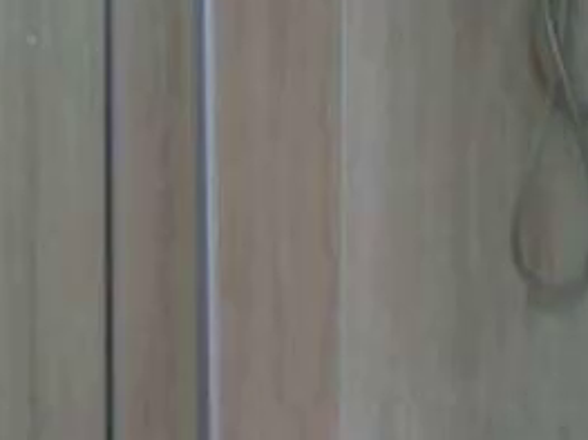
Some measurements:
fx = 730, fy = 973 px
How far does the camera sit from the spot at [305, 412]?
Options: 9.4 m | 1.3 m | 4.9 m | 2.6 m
1.3 m
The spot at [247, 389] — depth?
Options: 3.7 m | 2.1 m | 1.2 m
1.2 m
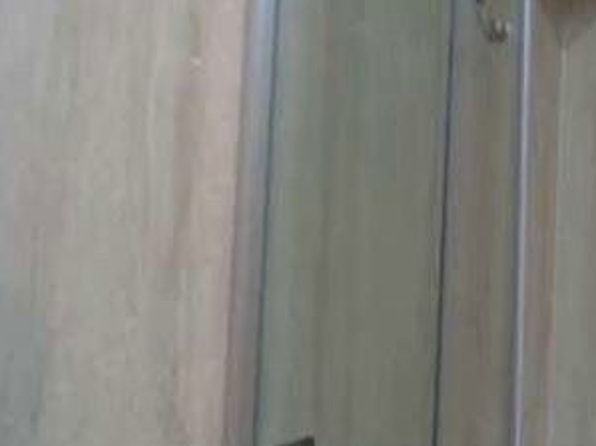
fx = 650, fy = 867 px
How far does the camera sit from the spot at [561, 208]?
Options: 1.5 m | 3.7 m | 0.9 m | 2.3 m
1.5 m
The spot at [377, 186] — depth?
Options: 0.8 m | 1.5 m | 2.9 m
0.8 m
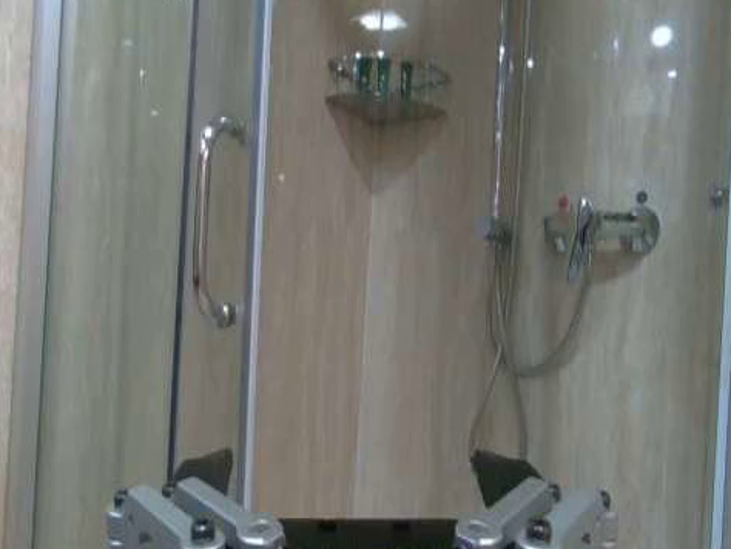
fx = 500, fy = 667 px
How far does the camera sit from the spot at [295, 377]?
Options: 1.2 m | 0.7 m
1.2 m
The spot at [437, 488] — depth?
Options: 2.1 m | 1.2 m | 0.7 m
1.2 m
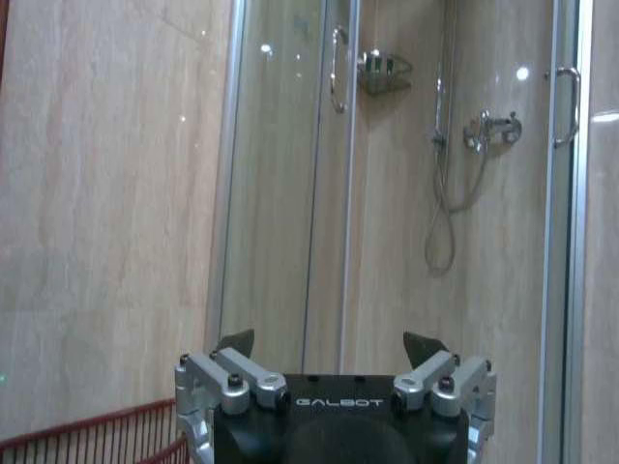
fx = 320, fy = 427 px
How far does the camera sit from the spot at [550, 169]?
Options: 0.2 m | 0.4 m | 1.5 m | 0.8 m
0.8 m
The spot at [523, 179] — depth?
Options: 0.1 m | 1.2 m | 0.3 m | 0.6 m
1.2 m
